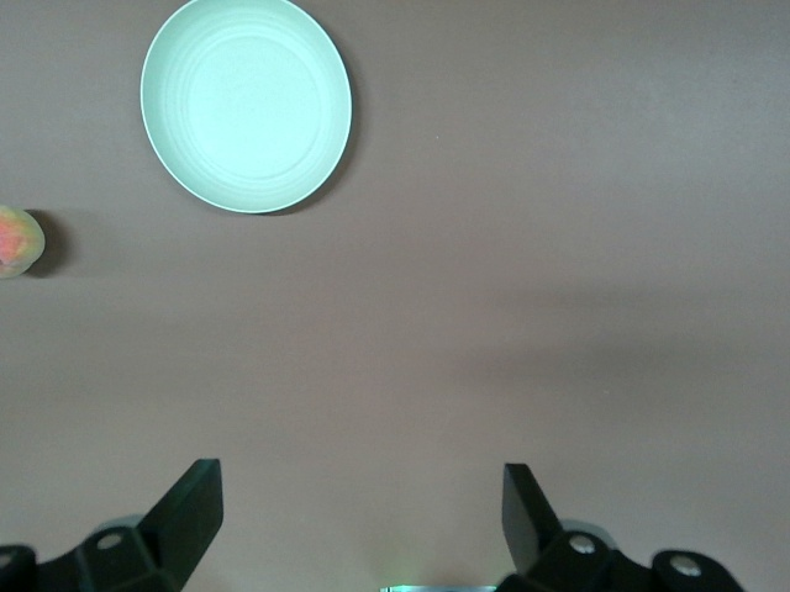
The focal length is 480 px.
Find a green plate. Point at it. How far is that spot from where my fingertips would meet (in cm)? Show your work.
Where the fingertips would meet: pixel (366, 471), depth ≈ 16.4 cm
Green plate: pixel (246, 102), depth ≈ 52.9 cm
Ahead = object depth - fingertip depth = 52.9 - 16.4 = 36.5 cm
Right of the fingertips ≈ -15.8 cm
Down from the fingertips ≈ -27.7 cm
Straight-line distance = √(ahead² + right² + down²) = √(36.5² + (-15.8)² + (-27.7)²) = 48.5 cm
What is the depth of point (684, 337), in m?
0.588
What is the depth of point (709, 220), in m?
0.557
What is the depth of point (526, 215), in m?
0.558
